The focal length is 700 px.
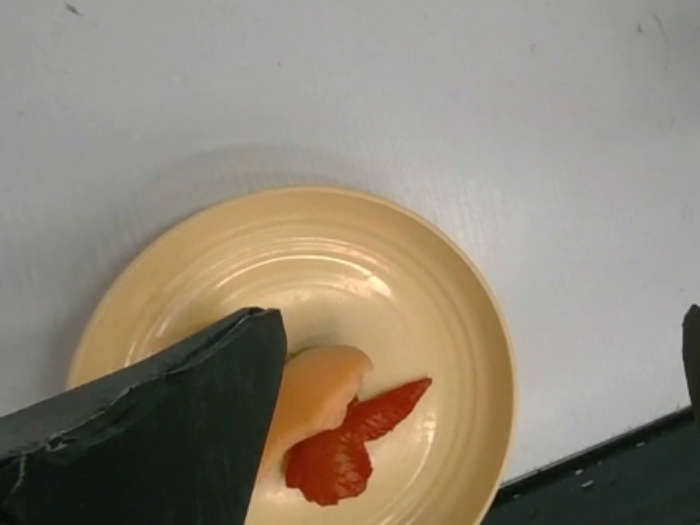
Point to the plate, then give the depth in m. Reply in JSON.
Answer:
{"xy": [440, 313], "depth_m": 0.355}

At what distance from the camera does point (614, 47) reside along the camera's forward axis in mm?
389

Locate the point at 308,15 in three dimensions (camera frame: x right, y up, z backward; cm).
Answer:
(-2.0, 12.3, -35.0)

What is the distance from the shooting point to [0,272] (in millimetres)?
321

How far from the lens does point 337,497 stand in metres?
0.328

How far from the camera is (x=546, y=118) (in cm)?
37.8

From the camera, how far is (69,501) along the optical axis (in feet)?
0.274

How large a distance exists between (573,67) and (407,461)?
0.237m

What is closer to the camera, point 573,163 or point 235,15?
point 235,15

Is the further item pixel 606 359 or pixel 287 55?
pixel 606 359

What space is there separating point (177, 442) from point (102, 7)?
0.906 feet

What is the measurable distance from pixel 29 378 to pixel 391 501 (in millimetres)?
170

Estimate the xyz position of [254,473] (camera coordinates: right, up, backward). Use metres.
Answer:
(-0.018, -0.041, -0.141)

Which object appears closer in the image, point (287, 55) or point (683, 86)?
point (287, 55)

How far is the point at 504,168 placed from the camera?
372mm

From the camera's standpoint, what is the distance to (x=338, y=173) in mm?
353

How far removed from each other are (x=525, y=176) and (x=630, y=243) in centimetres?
7.9

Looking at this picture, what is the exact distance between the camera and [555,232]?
37.9cm
